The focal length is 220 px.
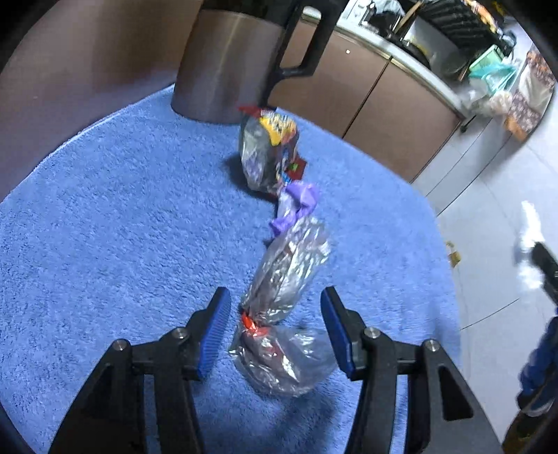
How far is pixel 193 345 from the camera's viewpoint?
0.071m

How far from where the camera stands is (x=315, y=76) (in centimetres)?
75.3

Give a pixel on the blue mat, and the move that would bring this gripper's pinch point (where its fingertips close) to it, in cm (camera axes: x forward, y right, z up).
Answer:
[122,227], offset (0.9, -12.3, 4.1)

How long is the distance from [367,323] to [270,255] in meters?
0.111

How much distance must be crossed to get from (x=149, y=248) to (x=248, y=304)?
0.281ft

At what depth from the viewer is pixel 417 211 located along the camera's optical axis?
33.1 cm

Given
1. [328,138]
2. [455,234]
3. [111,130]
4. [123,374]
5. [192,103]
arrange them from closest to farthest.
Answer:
[123,374] < [111,130] < [192,103] < [328,138] < [455,234]

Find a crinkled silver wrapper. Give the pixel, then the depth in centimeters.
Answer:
(289, 265), 12.6 centimeters

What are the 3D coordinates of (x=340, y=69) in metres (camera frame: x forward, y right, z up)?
(0.696, 0.277, 0.719)

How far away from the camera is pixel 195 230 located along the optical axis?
16.3cm

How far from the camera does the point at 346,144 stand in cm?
37.9

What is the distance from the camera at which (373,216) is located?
262 mm

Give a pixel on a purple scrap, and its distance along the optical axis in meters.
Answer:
[300, 203], 0.179 meters

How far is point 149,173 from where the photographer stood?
17.8 cm

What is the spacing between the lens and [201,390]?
0.326ft

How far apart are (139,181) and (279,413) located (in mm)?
223

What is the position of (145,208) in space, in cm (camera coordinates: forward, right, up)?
(15.6, -11.0, 2.2)

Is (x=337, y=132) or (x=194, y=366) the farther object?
(x=337, y=132)

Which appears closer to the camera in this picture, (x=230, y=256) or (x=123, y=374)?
(x=123, y=374)

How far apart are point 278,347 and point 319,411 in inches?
2.75
